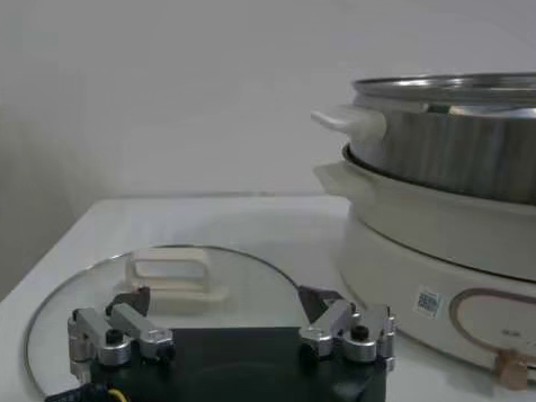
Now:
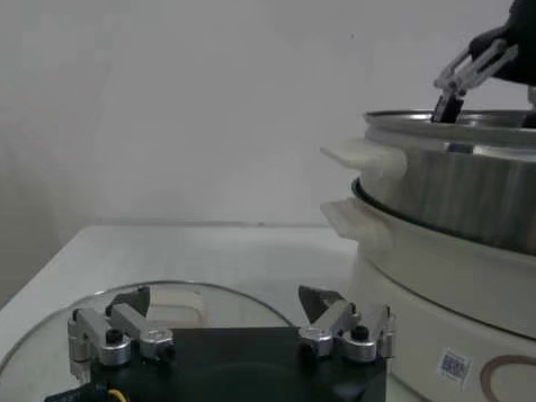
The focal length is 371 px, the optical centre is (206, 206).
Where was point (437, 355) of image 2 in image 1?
[414, 295]
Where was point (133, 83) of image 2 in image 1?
[137, 61]
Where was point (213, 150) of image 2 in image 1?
[216, 123]
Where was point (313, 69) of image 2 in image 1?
[311, 40]
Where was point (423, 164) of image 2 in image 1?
[404, 125]
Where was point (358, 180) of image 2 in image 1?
[348, 145]
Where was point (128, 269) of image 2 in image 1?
[140, 237]
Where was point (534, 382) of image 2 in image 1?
[495, 310]
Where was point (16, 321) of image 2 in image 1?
[42, 283]
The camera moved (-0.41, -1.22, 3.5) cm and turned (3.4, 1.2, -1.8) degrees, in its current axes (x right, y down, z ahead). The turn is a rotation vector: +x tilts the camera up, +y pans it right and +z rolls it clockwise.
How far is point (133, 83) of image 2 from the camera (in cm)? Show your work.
Same point in image 1: (137, 61)
Lens distortion: small
Without the rotation = (137, 61) rotated by (-3.4, -1.2, 1.8) degrees = (135, 83)
Disparity in x = 135 − 133 = 2 px, too small to triangulate
Estimated depth ≈ 62.2 cm
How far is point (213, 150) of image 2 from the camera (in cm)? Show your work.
Same point in image 1: (216, 123)
Lens distortion: small
Without the rotation = (216, 123) rotated by (-3.4, -1.2, 1.8) degrees = (210, 146)
Disparity in y = 146 − 150 = -4 px, too small to triangulate
Estimated depth ≈ 65.1 cm
